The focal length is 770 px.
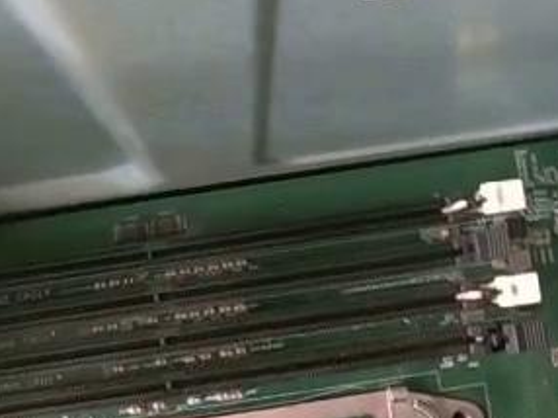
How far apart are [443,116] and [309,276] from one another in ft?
0.157

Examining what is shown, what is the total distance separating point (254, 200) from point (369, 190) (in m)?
0.027

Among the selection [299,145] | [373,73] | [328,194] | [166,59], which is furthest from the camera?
[328,194]

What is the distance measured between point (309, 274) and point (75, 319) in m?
0.056

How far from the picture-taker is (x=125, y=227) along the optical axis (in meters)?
0.184

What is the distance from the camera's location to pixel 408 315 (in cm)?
18.0

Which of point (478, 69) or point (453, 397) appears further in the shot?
point (453, 397)

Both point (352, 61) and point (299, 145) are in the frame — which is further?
point (299, 145)

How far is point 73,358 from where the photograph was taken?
0.178 meters

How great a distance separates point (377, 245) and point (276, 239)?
0.078 feet

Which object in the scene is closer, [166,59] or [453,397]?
[166,59]

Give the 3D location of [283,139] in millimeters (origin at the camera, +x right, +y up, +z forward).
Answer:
(1, 13, 156)

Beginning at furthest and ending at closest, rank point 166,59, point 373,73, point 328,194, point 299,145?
point 328,194, point 299,145, point 373,73, point 166,59

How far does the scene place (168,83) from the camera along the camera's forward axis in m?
0.107

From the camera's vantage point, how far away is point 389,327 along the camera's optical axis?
0.591ft

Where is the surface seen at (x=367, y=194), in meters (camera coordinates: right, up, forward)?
(0.021, 0.003, 0.186)

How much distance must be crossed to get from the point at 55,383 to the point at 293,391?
0.056m

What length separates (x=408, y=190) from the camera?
186 millimetres

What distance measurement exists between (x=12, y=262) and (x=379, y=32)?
0.381 ft

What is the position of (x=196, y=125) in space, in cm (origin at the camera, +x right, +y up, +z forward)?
(-1.4, 1.4, 13.2)

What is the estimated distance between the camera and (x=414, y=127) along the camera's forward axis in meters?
0.168

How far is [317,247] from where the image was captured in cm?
18.2

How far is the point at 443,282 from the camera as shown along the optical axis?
0.593 ft
